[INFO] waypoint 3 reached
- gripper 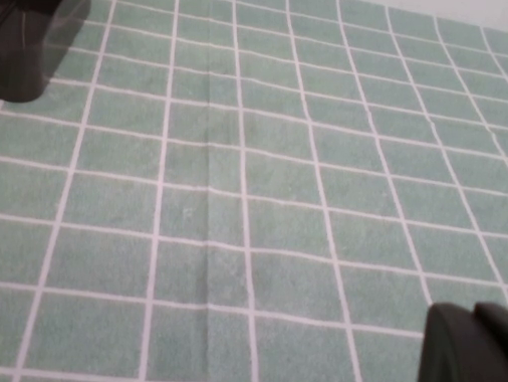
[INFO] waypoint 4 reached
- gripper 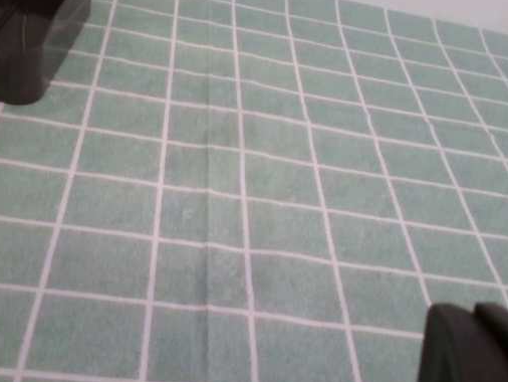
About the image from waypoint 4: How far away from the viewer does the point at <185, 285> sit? roughly 30.3 cm
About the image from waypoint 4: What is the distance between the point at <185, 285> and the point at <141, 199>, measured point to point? roughly 6.1 cm
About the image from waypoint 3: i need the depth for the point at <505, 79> roughly 55.7 cm
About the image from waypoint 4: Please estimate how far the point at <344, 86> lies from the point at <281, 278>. roughly 21.2 cm
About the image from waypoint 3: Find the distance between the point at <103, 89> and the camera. roughly 39.3 cm
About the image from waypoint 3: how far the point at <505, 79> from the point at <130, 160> roughly 36.9 cm
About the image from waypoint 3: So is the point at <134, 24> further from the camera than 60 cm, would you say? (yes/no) no
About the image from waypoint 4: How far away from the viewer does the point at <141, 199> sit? roughly 33.6 cm
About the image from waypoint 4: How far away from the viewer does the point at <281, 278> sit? roughly 32.4 cm
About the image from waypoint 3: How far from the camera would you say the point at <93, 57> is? roughly 41.6 cm
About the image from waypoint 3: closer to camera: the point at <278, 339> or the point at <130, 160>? the point at <278, 339>
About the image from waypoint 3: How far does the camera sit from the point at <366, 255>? roughly 35.2 cm
